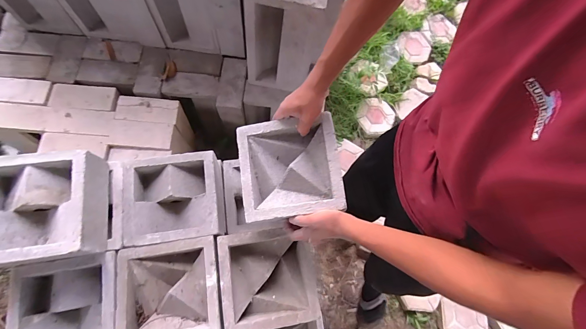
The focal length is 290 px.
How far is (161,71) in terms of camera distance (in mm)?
1058

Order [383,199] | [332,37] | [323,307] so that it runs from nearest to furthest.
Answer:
[332,37] → [383,199] → [323,307]

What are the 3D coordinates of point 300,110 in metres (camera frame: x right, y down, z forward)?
(0.014, -0.102, 0.561)

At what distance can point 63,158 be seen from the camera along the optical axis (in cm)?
57.1

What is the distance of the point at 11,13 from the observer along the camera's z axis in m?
1.00

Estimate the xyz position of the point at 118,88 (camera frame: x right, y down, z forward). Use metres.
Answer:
(-0.611, -0.267, 1.030)

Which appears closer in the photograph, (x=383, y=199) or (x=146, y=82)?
(x=383, y=199)

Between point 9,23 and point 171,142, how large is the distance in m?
0.73

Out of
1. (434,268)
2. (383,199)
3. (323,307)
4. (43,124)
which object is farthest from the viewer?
(323,307)

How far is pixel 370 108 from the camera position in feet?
4.84

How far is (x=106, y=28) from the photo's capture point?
1.04 meters

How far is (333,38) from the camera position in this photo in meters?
0.48

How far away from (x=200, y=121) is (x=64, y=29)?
21.49 inches

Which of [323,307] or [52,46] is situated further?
[323,307]

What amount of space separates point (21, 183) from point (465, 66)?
74.1cm

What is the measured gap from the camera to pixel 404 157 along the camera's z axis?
1.731 ft

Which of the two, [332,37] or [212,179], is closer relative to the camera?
[332,37]

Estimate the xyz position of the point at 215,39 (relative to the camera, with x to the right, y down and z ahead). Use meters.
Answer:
(-0.274, -0.444, 1.043)

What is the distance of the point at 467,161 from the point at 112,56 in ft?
3.93

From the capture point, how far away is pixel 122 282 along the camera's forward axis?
0.61 m

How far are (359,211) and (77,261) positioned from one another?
2.200 feet

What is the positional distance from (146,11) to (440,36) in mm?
1509

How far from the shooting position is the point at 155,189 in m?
0.69
